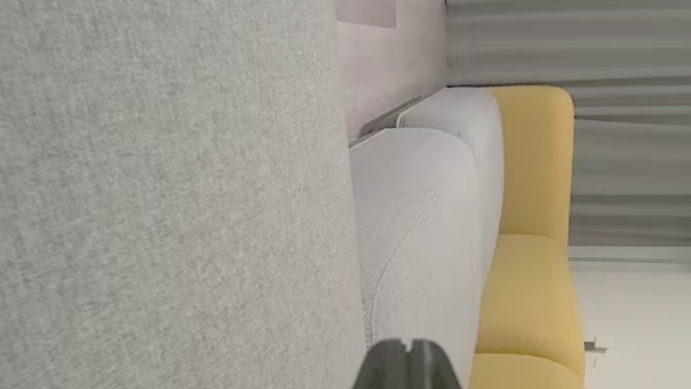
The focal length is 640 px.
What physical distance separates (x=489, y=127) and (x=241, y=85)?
1982mm

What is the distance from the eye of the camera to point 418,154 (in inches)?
49.32

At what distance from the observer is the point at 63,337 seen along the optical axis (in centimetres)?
16.0

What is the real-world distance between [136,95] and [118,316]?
6.4 centimetres

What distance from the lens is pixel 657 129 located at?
3.43 metres

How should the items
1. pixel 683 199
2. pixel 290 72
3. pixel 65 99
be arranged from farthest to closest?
pixel 683 199 > pixel 290 72 > pixel 65 99

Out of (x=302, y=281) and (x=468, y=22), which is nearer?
(x=302, y=281)

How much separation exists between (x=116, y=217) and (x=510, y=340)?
5.639ft

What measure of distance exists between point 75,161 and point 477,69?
3.61 meters

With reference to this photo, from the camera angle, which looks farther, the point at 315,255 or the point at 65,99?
the point at 315,255

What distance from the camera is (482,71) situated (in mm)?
3599

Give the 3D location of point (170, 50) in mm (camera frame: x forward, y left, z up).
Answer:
(216, 54, 44)

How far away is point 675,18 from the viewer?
332.1cm

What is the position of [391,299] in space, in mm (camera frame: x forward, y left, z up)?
(689, -50, -114)

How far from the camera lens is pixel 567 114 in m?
2.76

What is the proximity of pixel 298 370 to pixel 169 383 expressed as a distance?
11.0 cm

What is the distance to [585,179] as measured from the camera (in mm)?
3577

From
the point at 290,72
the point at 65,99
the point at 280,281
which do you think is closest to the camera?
the point at 65,99

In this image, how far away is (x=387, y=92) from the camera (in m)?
2.21

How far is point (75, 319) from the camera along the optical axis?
6.49 inches

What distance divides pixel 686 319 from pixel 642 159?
1204 mm

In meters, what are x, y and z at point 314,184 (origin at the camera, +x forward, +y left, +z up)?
(0.344, 0.016, 0.004)

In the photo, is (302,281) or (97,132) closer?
(97,132)
